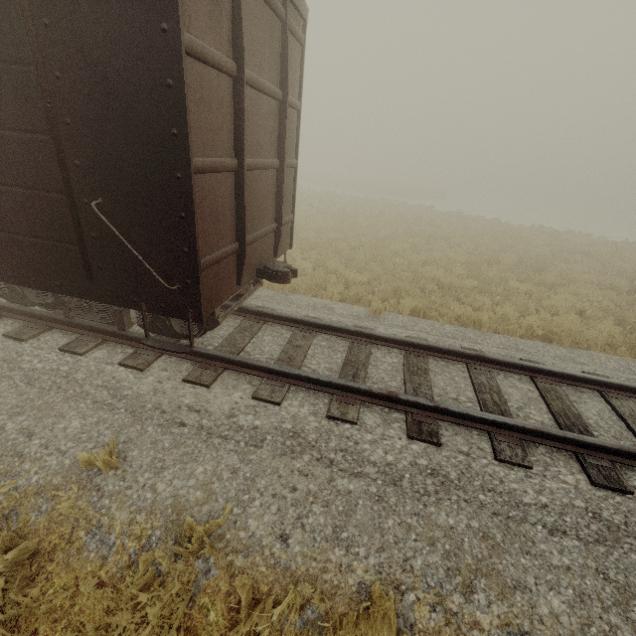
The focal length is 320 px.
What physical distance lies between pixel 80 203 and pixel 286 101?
2.99 m

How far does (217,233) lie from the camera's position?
3.50 meters

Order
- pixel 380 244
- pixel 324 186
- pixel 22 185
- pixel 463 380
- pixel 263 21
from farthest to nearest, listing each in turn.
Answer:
pixel 324 186 → pixel 380 244 → pixel 463 380 → pixel 263 21 → pixel 22 185

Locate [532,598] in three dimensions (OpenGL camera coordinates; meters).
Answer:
(1.76, -2.31, -2.61)

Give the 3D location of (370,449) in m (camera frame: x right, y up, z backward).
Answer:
(0.59, -1.50, -3.61)

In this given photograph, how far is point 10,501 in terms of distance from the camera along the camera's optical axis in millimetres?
3064

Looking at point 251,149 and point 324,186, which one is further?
point 324,186

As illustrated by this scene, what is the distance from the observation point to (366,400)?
13.7 ft

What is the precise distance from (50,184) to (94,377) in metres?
2.39

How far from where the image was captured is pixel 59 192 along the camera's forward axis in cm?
314

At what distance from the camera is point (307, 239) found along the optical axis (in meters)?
13.1

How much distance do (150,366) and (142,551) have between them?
2323 millimetres

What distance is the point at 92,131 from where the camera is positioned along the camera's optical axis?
9.20ft

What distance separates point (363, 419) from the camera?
3979mm

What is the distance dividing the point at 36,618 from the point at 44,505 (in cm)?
86

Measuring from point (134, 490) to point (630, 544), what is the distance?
480cm

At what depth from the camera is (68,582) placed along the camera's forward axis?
273cm

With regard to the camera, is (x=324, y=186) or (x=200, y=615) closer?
(x=200, y=615)

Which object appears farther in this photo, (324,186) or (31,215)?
(324,186)

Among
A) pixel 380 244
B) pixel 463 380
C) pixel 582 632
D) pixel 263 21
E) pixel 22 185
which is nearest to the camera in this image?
pixel 582 632

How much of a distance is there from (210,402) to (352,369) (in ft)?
6.77

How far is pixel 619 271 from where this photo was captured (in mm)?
13398
